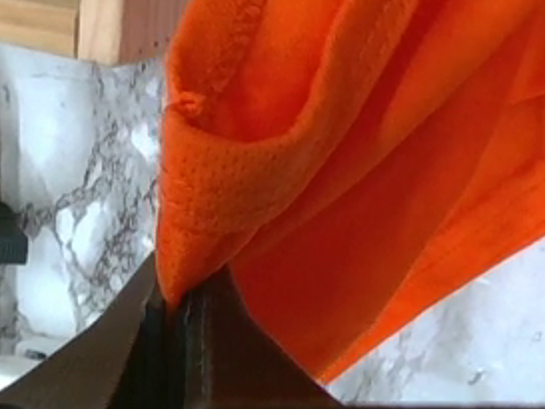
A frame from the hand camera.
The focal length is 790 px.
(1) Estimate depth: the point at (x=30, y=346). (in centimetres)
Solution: Approx. 36.7 centimetres.
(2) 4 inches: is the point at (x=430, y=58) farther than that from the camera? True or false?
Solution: True.
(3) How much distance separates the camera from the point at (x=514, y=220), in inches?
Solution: Approx. 10.2 inches.
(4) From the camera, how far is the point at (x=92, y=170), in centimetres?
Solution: Approx. 32.8 centimetres.
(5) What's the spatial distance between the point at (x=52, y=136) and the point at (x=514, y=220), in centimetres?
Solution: Approx. 19.0 centimetres.
